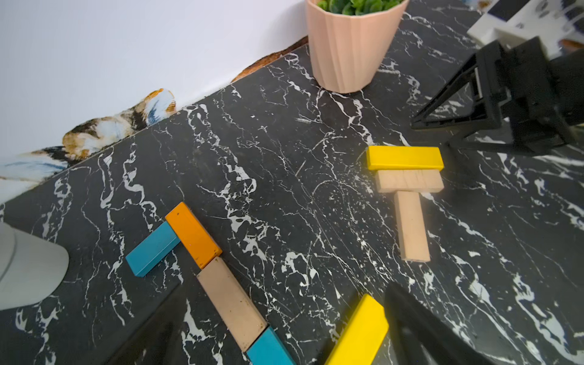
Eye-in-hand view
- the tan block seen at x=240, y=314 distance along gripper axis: 6.7 cm.
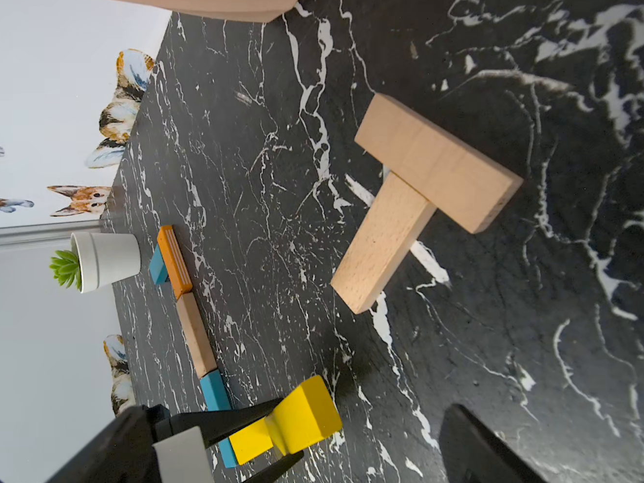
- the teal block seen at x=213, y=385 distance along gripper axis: 19.0 cm.
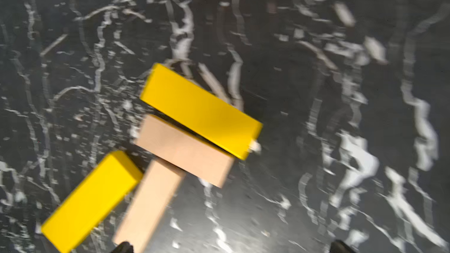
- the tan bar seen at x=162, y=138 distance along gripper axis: 8.0 cm.
